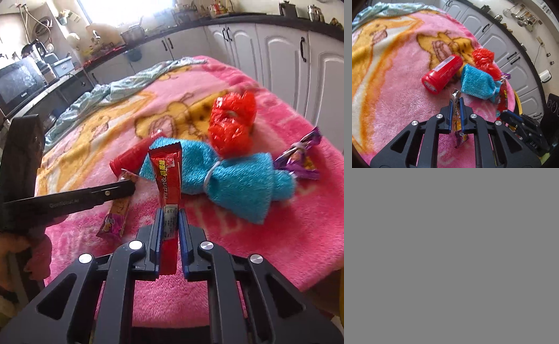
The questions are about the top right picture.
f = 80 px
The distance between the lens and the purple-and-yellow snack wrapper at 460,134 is 94 mm.
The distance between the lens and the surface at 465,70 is 150 mm.
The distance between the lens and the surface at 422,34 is 179 mm.
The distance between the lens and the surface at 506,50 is 627 mm.
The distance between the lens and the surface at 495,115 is 179 mm.
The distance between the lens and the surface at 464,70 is 153 mm.
